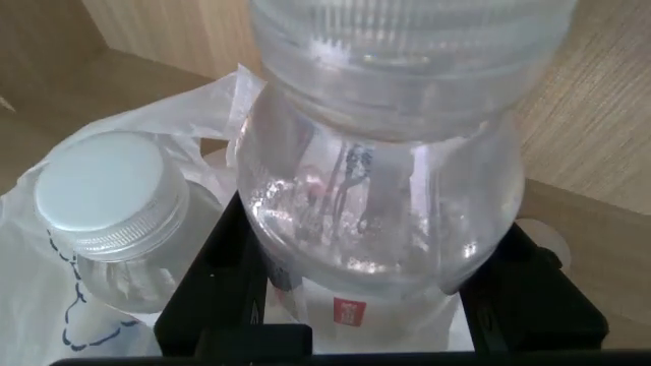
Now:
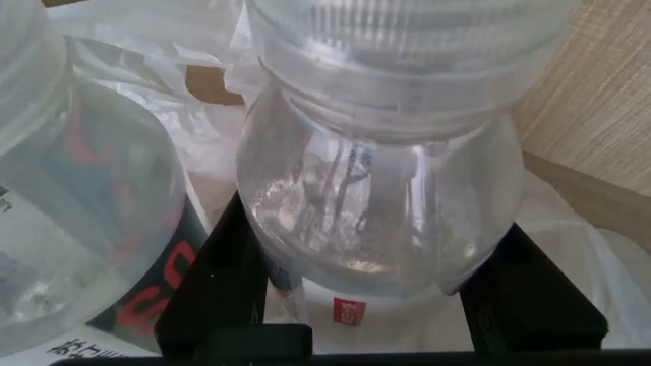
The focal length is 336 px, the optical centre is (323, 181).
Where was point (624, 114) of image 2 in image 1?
[522, 136]
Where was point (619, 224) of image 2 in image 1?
[536, 214]
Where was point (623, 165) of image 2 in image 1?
[531, 170]
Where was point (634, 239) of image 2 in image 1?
[546, 225]
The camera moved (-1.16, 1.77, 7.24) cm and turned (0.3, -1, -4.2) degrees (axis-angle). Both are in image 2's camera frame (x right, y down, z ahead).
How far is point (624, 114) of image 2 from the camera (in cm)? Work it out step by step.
Same point in image 1: (522, 136)
Lens distortion: small
Corrected for the turn = (522, 136) rotated by (-0.3, 1, 4.2) degrees = (533, 152)
Disparity in x = 533 - 624 = -91 px
Pixels from centre = 533 - 323 = 210 px
Depth = (focal length · move right - pixels from centre · move ahead) / disparity = (336 · (-1.16) - 210 · 7.24) / (-91) = (-389.76 - 1520.4) / (-91) = -1910.16 / (-91) = 21.0 cm
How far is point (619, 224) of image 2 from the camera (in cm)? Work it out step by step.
Same point in image 1: (536, 214)
Lens distortion: small
Corrected for the turn = (536, 214) rotated by (-0.3, 1, 4.2) degrees = (541, 232)
Disparity in x = 541 - 619 = -78 px
Pixels from centre = 541 - 323 = 218 px
Depth = (focal length · move right - pixels from centre · move ahead) / disparity = (336 · (-1.16) - 218 · 7.24) / (-78) = (-389.76 - 1578.32) / (-78) = -1968.08 / (-78) = 25.2 cm
